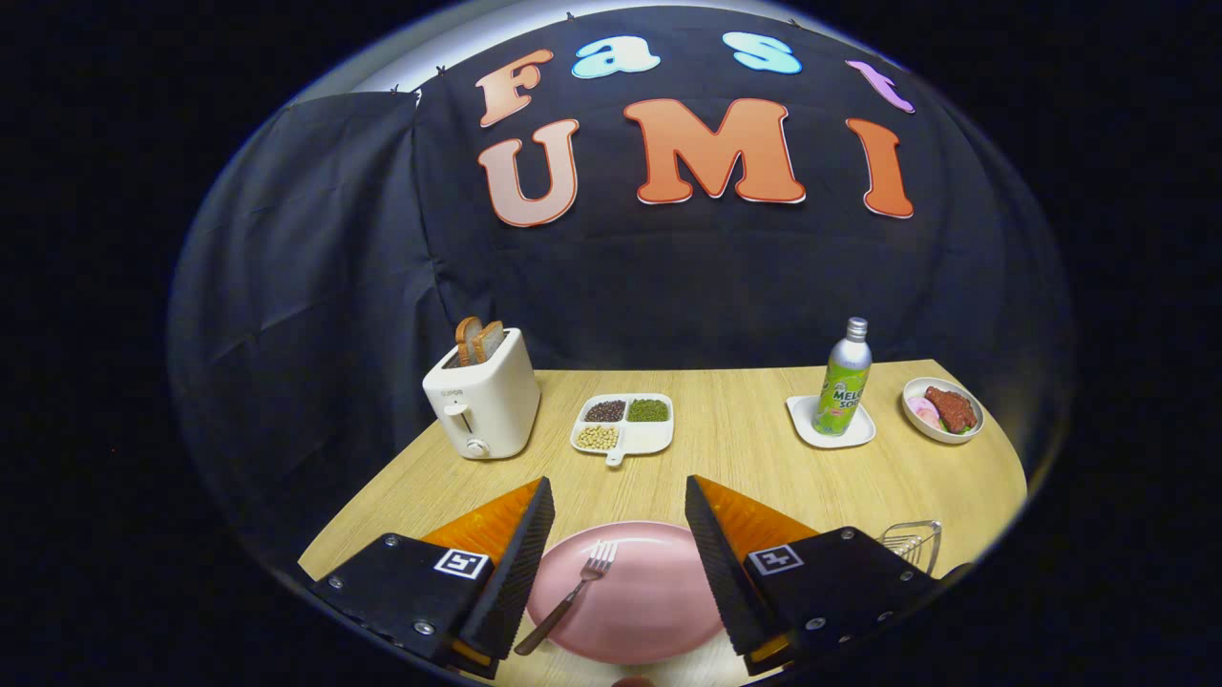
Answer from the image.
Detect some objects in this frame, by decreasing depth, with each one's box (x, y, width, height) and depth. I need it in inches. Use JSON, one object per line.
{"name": "orange letter", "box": [478, 119, 101, 108], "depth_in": 26.3}
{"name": "orange letter", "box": [624, 99, 182, 105], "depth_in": 20.9}
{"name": "bread slice", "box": [455, 316, 28, 50], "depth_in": 17.8}
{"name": "white divided plate", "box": [570, 393, 105, 74], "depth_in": 17.7}
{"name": "bread slice", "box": [473, 321, 31, 43], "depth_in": 16.9}
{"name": "white toaster", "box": [423, 328, 118, 132], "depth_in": 15.4}
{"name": "white divided plate", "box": [787, 395, 89, 53], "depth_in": 14.4}
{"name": "green bottle", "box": [813, 317, 60, 119], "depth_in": 12.7}
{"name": "fork", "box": [515, 540, 103, 116], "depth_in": 10.1}

